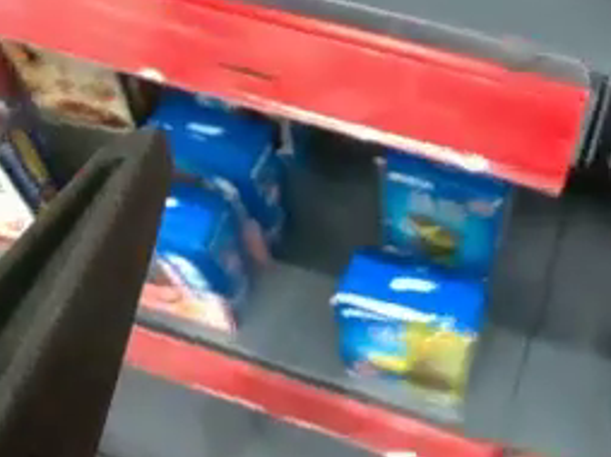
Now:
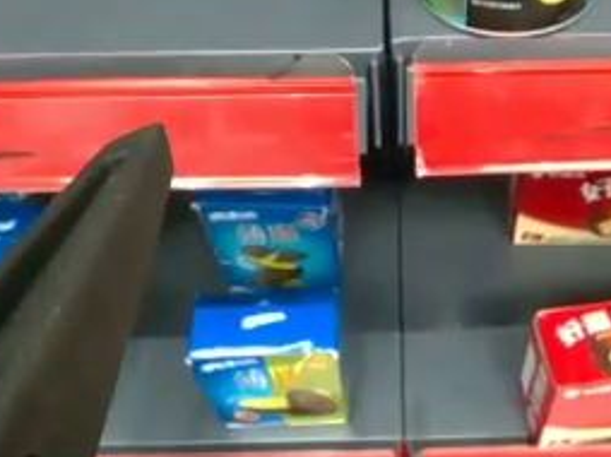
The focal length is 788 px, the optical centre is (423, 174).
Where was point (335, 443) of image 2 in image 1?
[438, 421]
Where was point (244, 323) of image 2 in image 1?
[393, 283]
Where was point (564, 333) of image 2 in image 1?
out of view
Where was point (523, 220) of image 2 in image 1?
out of view
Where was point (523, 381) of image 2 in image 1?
out of view
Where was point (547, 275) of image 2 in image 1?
out of view
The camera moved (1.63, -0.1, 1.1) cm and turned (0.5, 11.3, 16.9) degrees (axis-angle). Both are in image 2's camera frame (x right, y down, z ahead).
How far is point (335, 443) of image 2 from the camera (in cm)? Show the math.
Same point in image 1: (438, 421)
Lens distortion: small
Without the rotation = (438, 421) rotated by (-0.5, -11.3, -16.9) degrees = (357, 438)
Parallax in x = 357 - 335 = 22 px
Pixels from centre = 357 - 423 = -66 px
Depth = (focal length * move right - pixels from centre * move ahead) / parallax = (788 * 1.63 - (-66) * 1.1) / 22 = (1284.44 - (-72.6)) / 22 = 1357.04 / 22 = 61.7 cm
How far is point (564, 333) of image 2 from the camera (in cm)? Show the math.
Same point in image 1: out of view, so can't triangulate
Depth by eye ~ 56.2 cm
